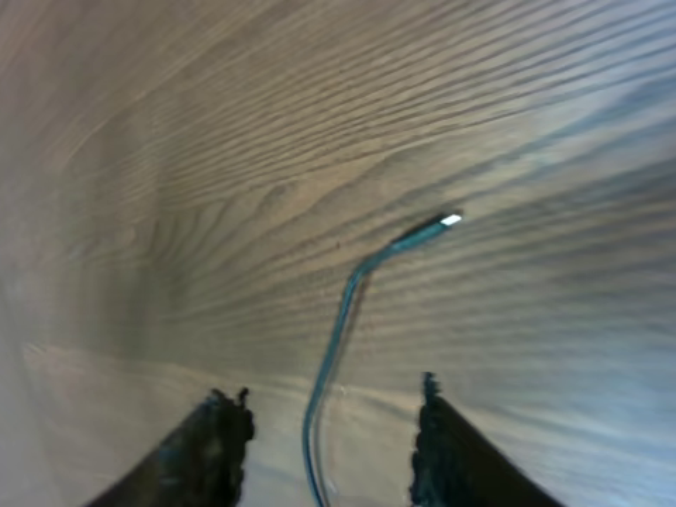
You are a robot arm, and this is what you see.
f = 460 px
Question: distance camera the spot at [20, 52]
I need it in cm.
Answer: Approximately 45.7 centimeters

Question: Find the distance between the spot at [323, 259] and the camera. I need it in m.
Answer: Approximately 0.254 meters

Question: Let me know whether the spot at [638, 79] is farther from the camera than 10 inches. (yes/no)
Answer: No

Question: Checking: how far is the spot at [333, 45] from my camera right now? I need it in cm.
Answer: Approximately 22.0 centimeters

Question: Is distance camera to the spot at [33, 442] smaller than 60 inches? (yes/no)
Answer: Yes

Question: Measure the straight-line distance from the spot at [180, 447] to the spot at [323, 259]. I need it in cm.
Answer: Approximately 18.8 centimeters

